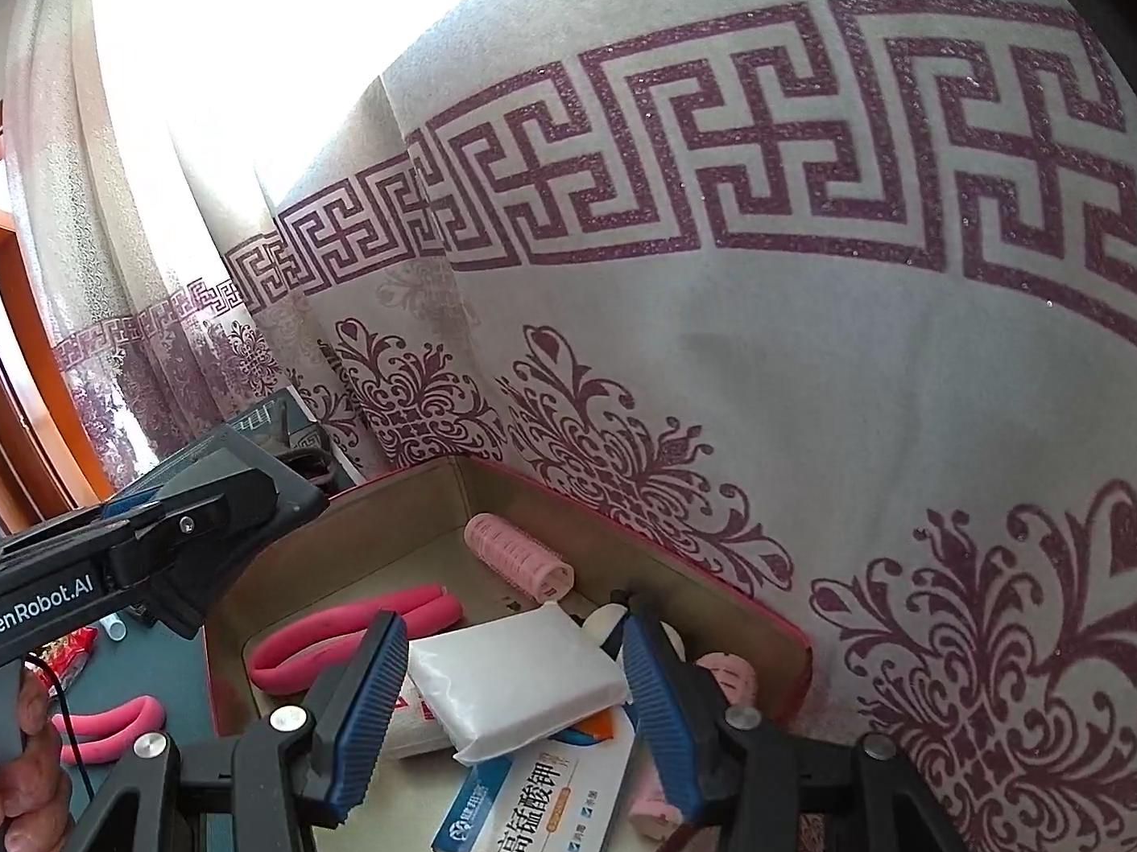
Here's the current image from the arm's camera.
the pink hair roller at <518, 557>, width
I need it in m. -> around 0.027 meters
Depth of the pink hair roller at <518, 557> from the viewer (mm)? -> around 253 millimeters
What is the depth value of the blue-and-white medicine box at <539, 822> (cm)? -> around 13.5 centimeters
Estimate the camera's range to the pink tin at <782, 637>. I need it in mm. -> around 145 millimeters
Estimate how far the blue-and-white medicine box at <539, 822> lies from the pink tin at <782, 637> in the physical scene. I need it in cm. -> around 10.1 centimeters
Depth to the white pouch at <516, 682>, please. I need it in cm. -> around 15.6 centimeters
